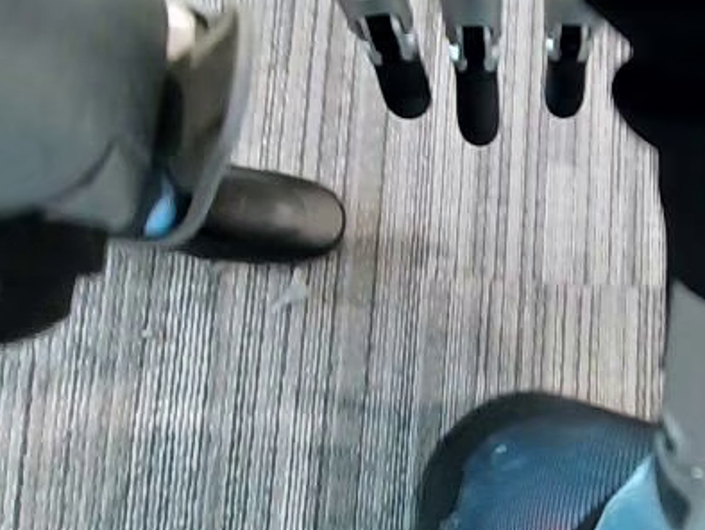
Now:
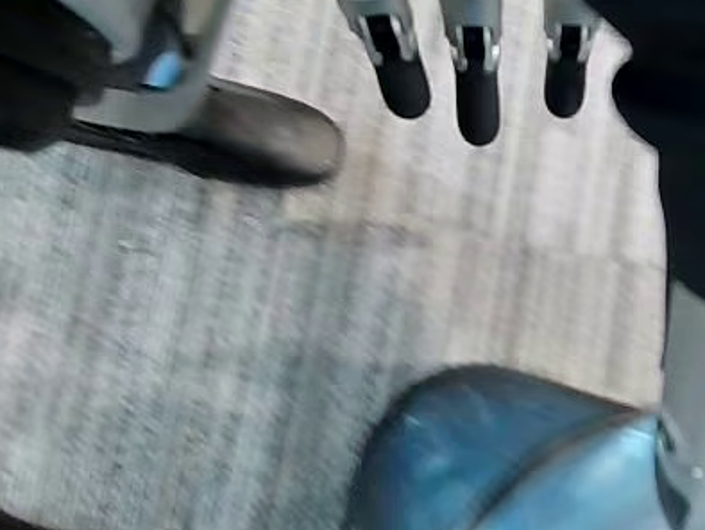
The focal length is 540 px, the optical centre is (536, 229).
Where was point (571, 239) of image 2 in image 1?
[586, 271]
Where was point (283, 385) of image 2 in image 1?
[314, 454]
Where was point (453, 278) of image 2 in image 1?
[471, 326]
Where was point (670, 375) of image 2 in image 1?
on the gripper
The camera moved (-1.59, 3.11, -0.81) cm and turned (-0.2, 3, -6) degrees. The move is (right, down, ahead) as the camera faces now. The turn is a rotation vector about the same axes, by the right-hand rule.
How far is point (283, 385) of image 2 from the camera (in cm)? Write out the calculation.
In image 1: (314, 454)
Lens distortion: small
Corrected for the turn = (314, 454) rotated by (0.2, -3, 6) degrees = (258, 431)
Parallax in y = 431 - 385 = 46 px
Pixels from centre = 431 - 229 = 202 px
Depth = (focal length * move down - pixels from centre * move ahead) / parallax = (540 * 3.11 - 202 * (-0.81)) / 46 = (1679.4 - (-163.62)) / 46 = 1843.02 / 46 = 40.1 cm
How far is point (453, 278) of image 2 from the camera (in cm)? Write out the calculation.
In image 1: (471, 326)
Lens distortion: small
Corrected for the turn = (471, 326) rotated by (0.2, -3, 6) degrees = (432, 316)
Parallax in y = 316 - 278 = 38 px
Pixels from centre = 316 - 229 = 87 px
Depth = (focal length * move down - pixels from centre * move ahead) / parallax = (540 * 3.11 - 87 * (-0.81)) / 38 = (1679.4 - (-70.47)) / 38 = 1749.87 / 38 = 46.0 cm
